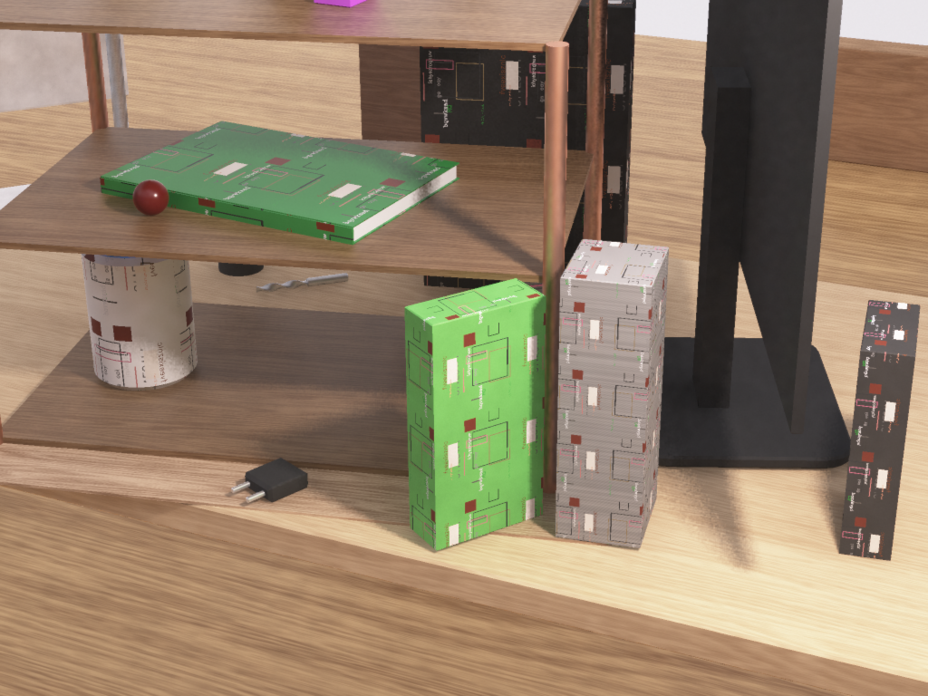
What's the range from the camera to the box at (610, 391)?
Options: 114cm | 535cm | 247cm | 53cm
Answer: 114cm
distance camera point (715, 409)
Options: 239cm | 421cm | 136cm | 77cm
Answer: 136cm
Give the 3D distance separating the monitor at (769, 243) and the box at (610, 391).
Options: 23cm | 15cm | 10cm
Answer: 15cm
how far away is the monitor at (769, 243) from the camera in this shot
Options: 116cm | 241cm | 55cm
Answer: 116cm
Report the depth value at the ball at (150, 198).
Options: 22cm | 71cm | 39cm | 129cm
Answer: 129cm
